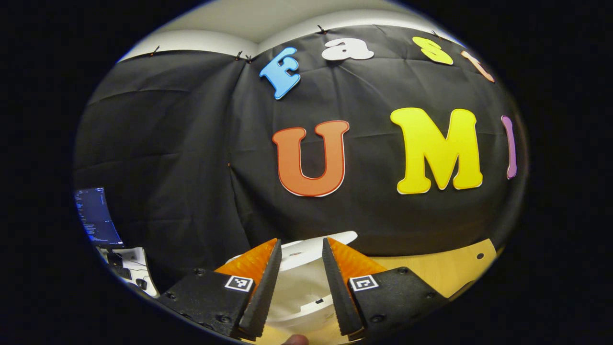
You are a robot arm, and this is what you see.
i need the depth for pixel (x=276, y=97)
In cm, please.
59.2cm.
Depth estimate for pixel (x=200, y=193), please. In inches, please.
23.3in.
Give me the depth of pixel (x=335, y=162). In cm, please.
48.7cm.
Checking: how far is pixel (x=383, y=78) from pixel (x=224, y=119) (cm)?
75.8cm.
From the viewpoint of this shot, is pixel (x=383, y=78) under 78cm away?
Yes.
